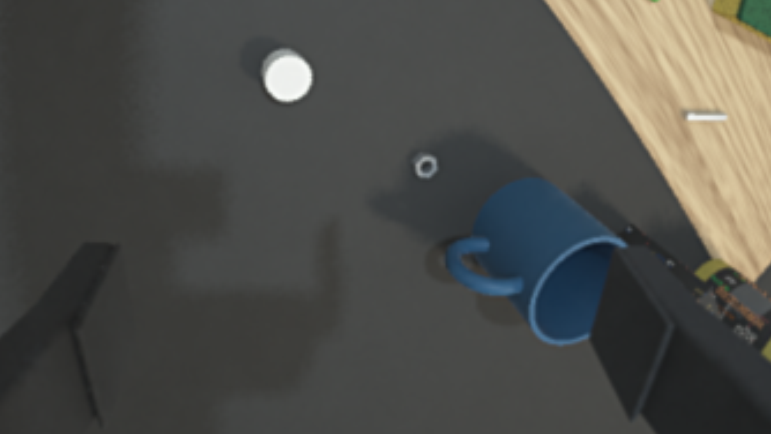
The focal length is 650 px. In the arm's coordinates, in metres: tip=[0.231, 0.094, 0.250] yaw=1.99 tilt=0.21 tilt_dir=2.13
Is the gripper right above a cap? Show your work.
Cap: at (287, 75)
Going straight down, the gripper lands at: (237, 25)
Gap right in the picture ≈ 0.024 m
Gap up in the picture ≈ -0.024 m
Picture right, in the arm's axes = (cos(yaw), sin(yaw)) = (cos(1.99), sin(1.99)) = (-0.407, 0.913)
Picture up, in the arm's axes = (-sin(yaw), cos(yaw)) = (-0.913, -0.407)
Move = gap right × picture right + gap up × picture up = 0.024 × (-0.407, 0.913) + (-0.024) × (-0.913, -0.407) = (0.012, 0.032) m
Target = tip + move = (0.231, 0.094) + (0.012, 0.032) = (0.243, 0.126) m
Distance to move = √(0.012² + 0.032²) = 0.034 m
Lined up (within 0.02 m)? 0.034 ≥ 0.02, so no
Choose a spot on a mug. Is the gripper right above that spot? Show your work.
Mug: at (529, 250)
Going straight down, the gripper lands at: (237, 25)
Gap right in the picture ≈ 0.158 m
Gap up in the picture ≈ -0.121 m
Picture right, in the arm's axes = (cos(yaw), sin(yaw)) = (cos(1.99), sin(1.99)) = (-0.407, 0.913)
Picture up, in the arm's axes = (-sin(yaw), cos(yaw)) = (-0.913, -0.407)
Move = gap right × picture right + gap up × picture up = 0.158 × (-0.407, 0.913) + (-0.121) × (-0.913, -0.407) = (0.046, 0.194) m
Target = tip + move = (0.231, 0.094) + (0.046, 0.194) = (0.277, 0.288) m
Distance to move = √(0.046² + 0.194²) = 0.199 m
Lined up (within 0.02 m)? 0.199 ≥ 0.02, so no
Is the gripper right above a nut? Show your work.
Nut: at (423, 158)
Going straight down, the gripper lands at: (237, 25)
Gap right in the picture ≈ 0.109 m
Gap up in the picture ≈ -0.082 m
Picture right, in the arm's axes = (cos(yaw), sin(yaw)) = (cos(1.99), sin(1.99)) = (-0.407, 0.913)
Picture up, in the arm's axes = (-sin(yaw), cos(yaw)) = (-0.913, -0.407)
Move = gap right × picture right + gap up × picture up = 0.109 × (-0.407, 0.913) + (-0.082) × (-0.913, -0.407) = (0.031, 0.133) m
Target = tip + move = (0.231, 0.094) + (0.031, 0.133) = (0.262, 0.227) m
Distance to move = √(0.031² + 0.133²) = 0.137 m
Lined up (within 0.02 m)? 0.137 ≥ 0.02, so no
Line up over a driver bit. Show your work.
Driver bit: at (705, 116)
Going straight down, the gripper lands at: (237, 25)
Gap right in the picture ≈ 0.340 m
Gap up in the picture ≈ -0.065 m
Picture right, in the arm's axes = (cos(yaw), sin(yaw)) = (cos(1.99), sin(1.99)) = (-0.407, 0.913)
Picture up, in the arm's axes = (-sin(yaw), cos(yaw)) = (-0.913, -0.407)
Move = gap right × picture right + gap up × picture up = 0.340 × (-0.407, 0.913) + (-0.065) × (-0.913, -0.407) = (-0.079, 0.337) m
Target = tip + move = (0.231, 0.094) + (-0.079, 0.337) = (0.152, 0.431) m
Distance to move = √((-0.079)² + 0.337²) = 0.346 m
Already lined up (within 0.02 m)? 0.346 ≥ 0.02, so no
